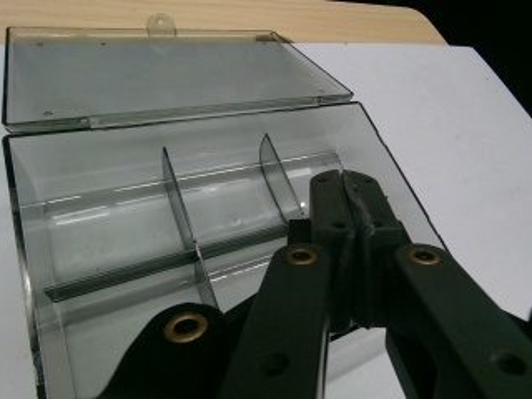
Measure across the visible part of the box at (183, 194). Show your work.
Physical span ≈ 18.0 cm
Opposite edges: (13, 218), (397, 165)
Apparent span = √((397 - 13)² + (218 - 165)²) = 388 px
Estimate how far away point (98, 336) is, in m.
0.155
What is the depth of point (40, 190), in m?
0.174
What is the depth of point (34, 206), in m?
0.156
